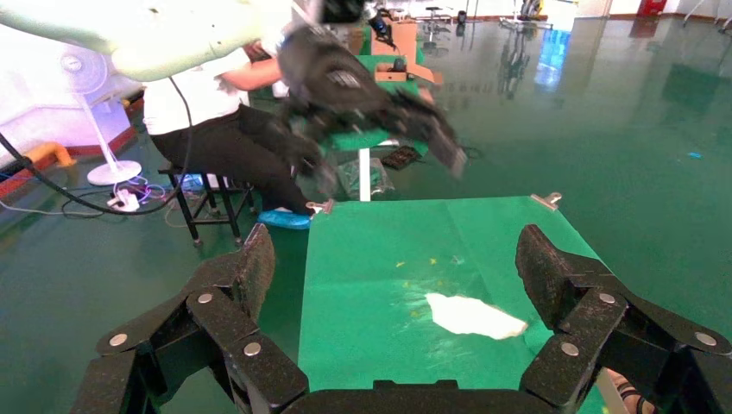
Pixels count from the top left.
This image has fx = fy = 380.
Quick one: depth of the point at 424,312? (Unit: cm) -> 64 cm
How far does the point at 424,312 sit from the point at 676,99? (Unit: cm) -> 280 cm
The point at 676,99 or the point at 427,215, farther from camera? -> the point at 676,99
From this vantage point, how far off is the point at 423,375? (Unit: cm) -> 54 cm
